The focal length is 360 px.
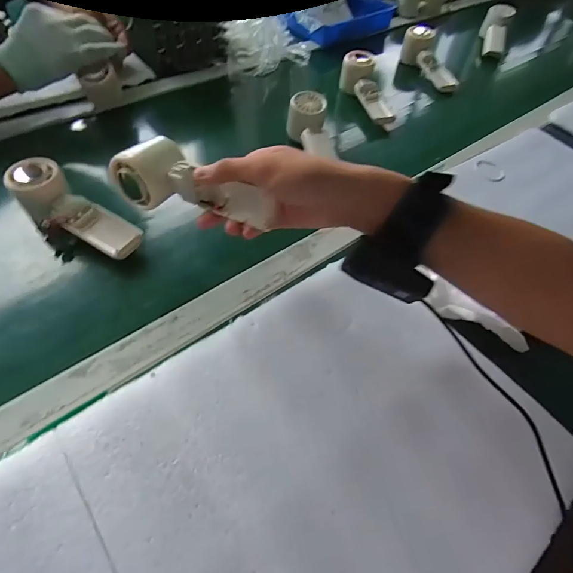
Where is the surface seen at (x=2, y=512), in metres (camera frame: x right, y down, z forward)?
(-0.189, 0.150, 0.237)

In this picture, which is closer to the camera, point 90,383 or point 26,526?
point 26,526

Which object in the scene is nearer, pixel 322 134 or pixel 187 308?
pixel 187 308

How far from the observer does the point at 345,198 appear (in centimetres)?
29.8

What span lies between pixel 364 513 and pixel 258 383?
12.2 cm

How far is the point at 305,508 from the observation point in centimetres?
25.1

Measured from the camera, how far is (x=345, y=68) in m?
0.651

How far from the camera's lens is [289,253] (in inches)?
16.81

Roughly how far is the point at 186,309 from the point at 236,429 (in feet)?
0.485

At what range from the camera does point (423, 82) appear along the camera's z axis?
0.761 meters

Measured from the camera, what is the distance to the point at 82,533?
232mm

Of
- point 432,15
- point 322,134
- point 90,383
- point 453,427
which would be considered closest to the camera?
point 453,427

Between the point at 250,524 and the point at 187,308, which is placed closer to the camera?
the point at 250,524

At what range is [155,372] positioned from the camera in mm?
300

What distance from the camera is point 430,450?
278 millimetres

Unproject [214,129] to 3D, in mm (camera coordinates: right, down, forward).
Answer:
(-193, -421, 960)

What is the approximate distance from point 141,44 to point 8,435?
66.6cm

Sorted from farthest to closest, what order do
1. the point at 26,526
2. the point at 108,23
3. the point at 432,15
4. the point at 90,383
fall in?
the point at 432,15 → the point at 108,23 → the point at 90,383 → the point at 26,526

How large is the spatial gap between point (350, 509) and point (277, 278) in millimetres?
234

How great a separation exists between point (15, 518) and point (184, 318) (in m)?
0.194

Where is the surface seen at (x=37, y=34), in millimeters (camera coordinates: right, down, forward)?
(-348, -351, 499)

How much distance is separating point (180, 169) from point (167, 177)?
18 millimetres

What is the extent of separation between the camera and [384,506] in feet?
0.835
